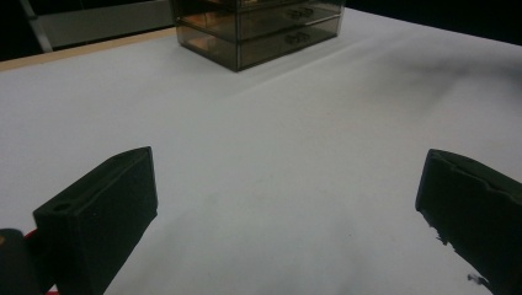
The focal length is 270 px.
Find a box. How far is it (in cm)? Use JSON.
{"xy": [259, 31], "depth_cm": 32.4}
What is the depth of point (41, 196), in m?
0.17
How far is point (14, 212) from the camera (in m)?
0.17
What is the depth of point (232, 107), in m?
0.27
